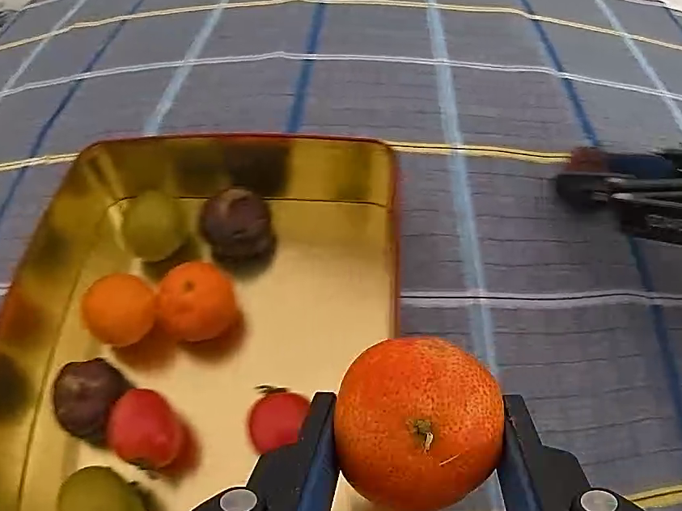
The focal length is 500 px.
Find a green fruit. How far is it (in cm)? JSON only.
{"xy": [154, 231], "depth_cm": 20.6}
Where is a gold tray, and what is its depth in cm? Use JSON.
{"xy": [325, 297], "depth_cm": 22.1}
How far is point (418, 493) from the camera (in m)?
0.096
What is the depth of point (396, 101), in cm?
30.7
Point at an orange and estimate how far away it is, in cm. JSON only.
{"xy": [420, 410], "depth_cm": 9.8}
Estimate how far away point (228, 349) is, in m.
0.202
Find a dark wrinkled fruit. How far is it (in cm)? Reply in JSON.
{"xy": [87, 388], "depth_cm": 16.3}
